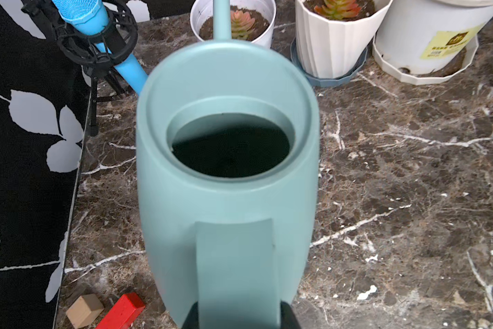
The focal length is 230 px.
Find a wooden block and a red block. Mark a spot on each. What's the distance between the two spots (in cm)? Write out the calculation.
Wooden block: pixel (85, 309), depth ≈ 32.4 cm
Red block: pixel (119, 318), depth ≈ 31.7 cm
Difference in the image plane ≈ 5.2 cm
Depth difference = 32.4 − 31.7 = 0.7 cm
Distance = √(difference in the image plane² + depth difference²) = √(5.2² + 0.7²) = 5.2 cm
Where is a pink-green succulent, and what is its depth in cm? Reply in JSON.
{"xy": [243, 22], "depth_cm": 35.9}
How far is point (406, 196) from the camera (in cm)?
34.1
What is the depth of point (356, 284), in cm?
31.5
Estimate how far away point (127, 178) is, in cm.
41.4
